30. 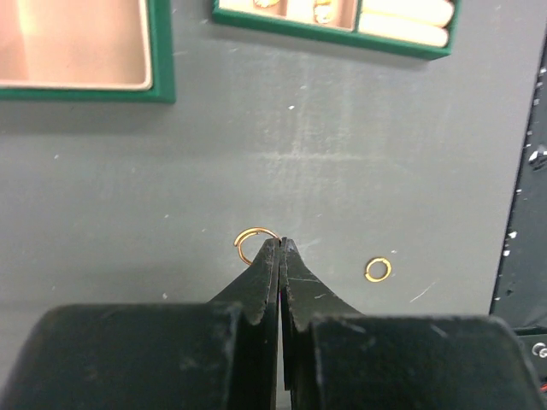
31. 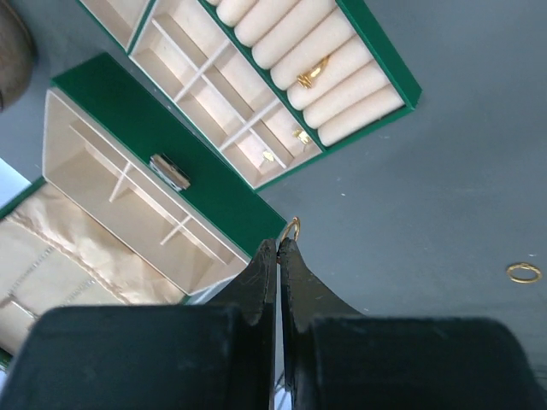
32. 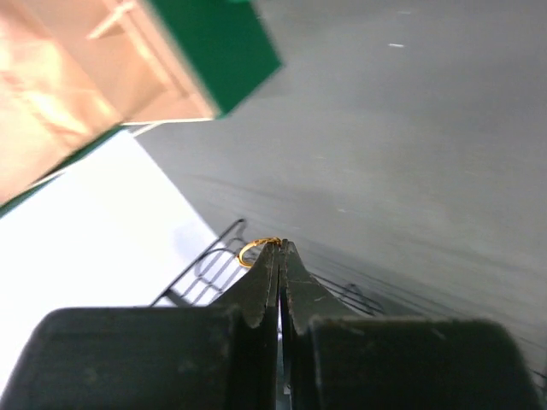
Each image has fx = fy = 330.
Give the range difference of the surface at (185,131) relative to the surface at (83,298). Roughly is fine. -18 cm
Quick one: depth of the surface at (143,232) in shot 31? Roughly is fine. 42 cm
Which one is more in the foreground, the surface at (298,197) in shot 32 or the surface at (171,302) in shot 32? the surface at (298,197) in shot 32
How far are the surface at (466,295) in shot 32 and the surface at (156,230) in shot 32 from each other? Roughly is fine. 55 cm
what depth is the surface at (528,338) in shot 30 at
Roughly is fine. 31 cm
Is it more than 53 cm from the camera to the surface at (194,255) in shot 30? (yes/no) no
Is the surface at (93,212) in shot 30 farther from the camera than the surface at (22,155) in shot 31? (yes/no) no
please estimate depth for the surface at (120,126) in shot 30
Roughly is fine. 22 cm
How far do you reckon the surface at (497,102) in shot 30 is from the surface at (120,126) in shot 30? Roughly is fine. 28 cm
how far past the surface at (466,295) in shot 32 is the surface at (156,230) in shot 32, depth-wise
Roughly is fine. 38 cm
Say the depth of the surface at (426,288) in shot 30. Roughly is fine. 29 cm
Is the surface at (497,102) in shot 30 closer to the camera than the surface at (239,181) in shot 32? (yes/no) yes
